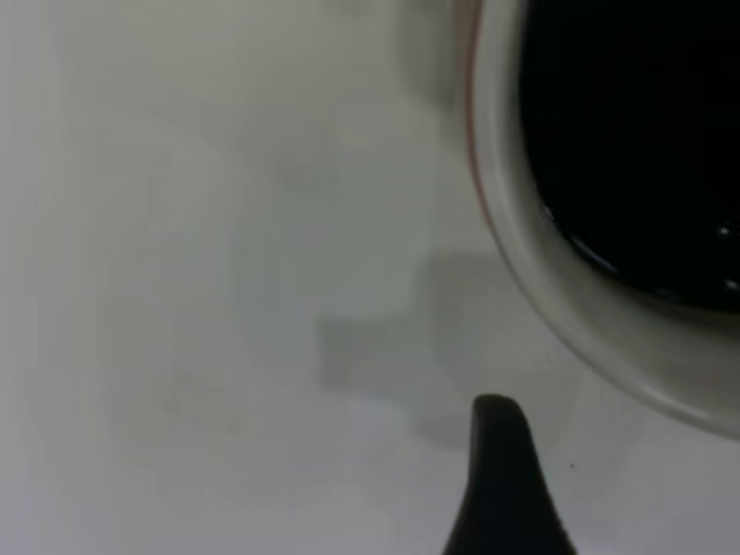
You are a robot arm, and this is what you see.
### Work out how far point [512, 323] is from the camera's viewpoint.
198mm.

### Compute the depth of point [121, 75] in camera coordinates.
196mm.

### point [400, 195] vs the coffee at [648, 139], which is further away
Point [400, 195].

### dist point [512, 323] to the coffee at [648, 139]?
60mm.

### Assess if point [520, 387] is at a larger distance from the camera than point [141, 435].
No.

